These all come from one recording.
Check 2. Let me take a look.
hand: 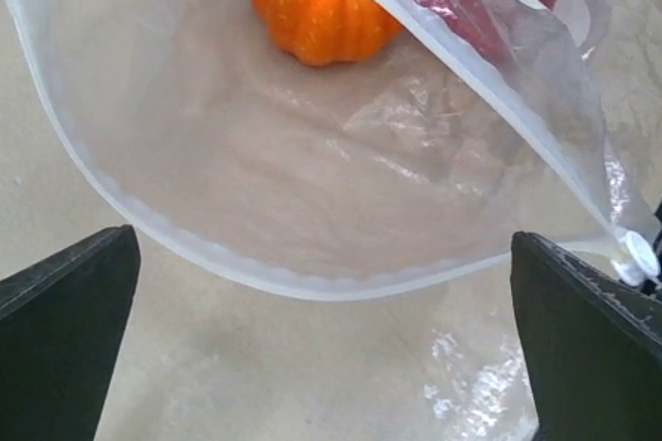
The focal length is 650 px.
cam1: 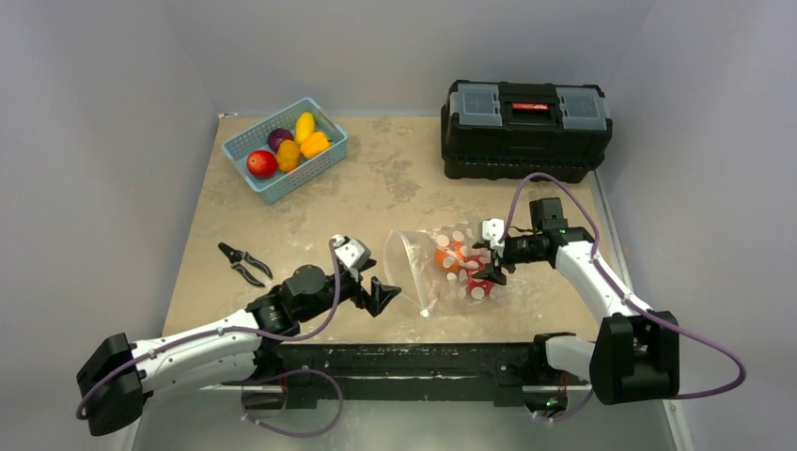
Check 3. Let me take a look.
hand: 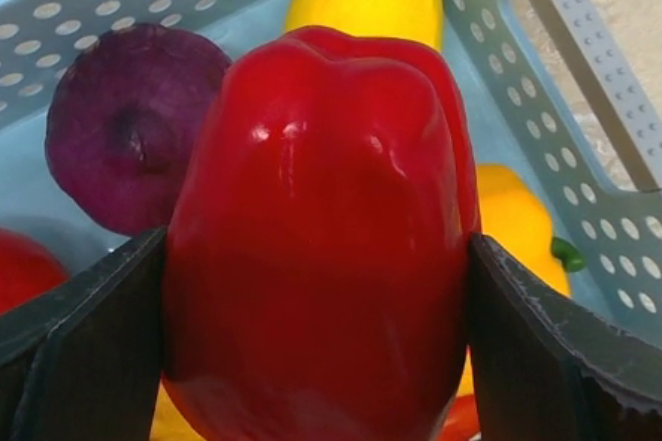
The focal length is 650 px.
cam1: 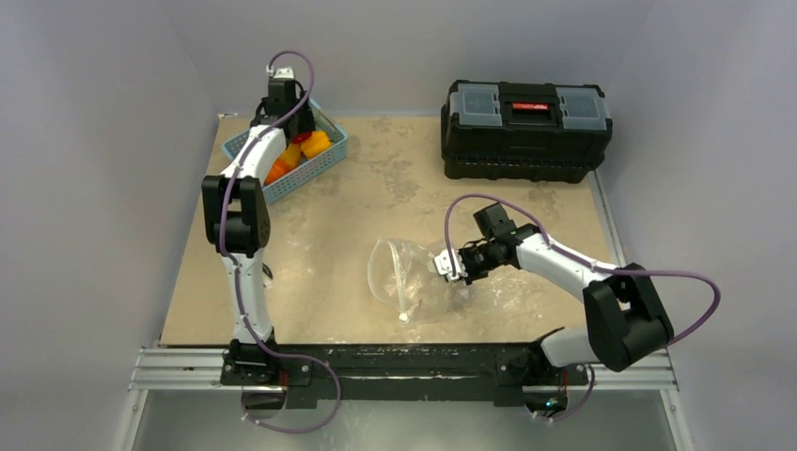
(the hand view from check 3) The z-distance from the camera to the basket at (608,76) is 19 centimeters.
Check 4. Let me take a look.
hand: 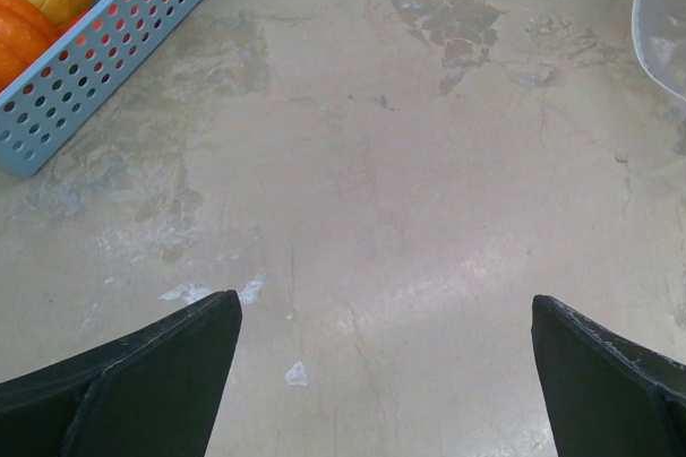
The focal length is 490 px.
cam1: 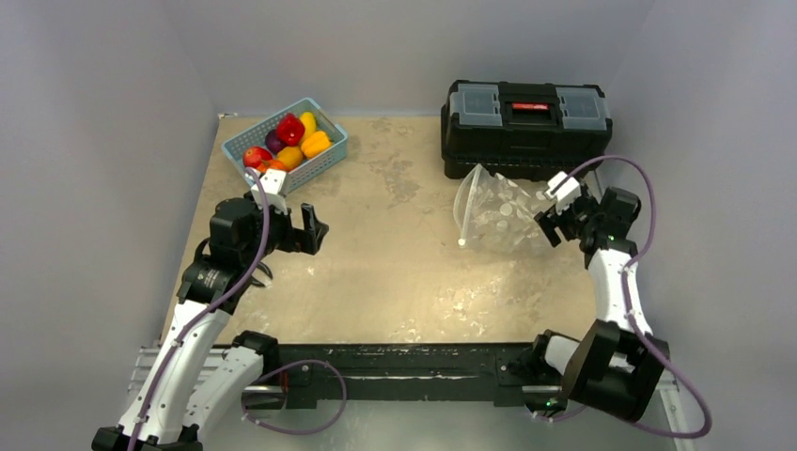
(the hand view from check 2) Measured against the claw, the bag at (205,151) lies left.
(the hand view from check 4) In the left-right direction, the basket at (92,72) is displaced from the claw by 21 centimeters to the left.
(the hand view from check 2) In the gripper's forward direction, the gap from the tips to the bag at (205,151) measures 12 centimeters.
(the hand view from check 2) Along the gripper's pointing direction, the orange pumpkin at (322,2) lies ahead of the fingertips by 17 centimeters.
